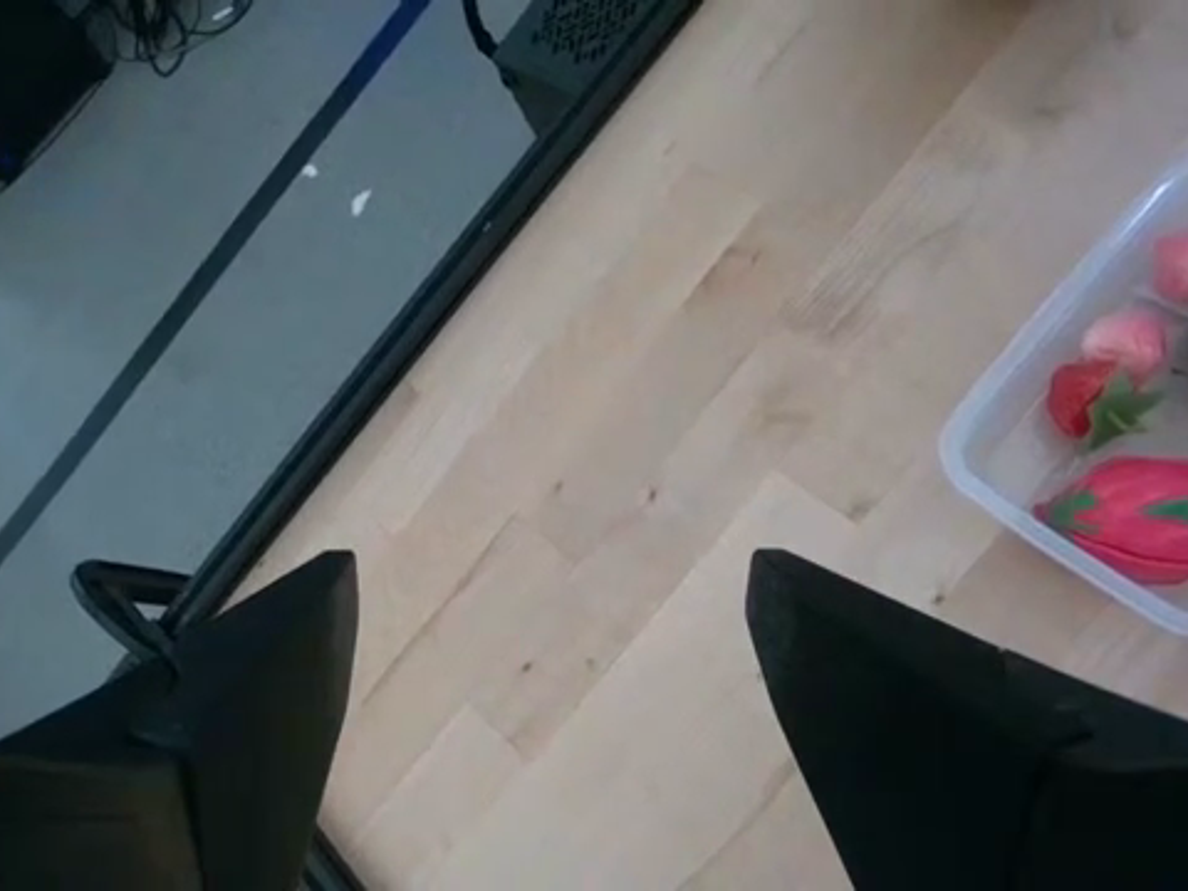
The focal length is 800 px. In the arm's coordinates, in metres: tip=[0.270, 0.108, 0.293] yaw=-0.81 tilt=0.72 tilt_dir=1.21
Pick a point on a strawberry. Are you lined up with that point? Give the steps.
Strawberry: at (1100, 404)
Where the gripper would land if lowered vertically: (735, 662)
Offset right in the picture ≈ 0.155 m
Offset up in the picture ≈ 0.097 m
Picture right, in the arm's axes = (cos(yaw), sin(yaw)) = (cos(-0.81), sin(-0.81)) = (0.689, -0.724)
Picture up, in the arm's axes = (-sin(yaw), cos(yaw)) = (0.724, 0.689)
Move = offset right × picture right + offset up × picture up = 0.155 × (0.689, -0.724) + 0.097 × (0.724, 0.689) = (0.177, -0.045) m
New position = tip + move = (0.270, 0.108) + (0.177, -0.045) = (0.447, 0.063) m
Distance to move = √(0.177² + (-0.045)²) = 0.183 m
Lined up (within 0.02 m)? 0.183 ≥ 0.02, so no
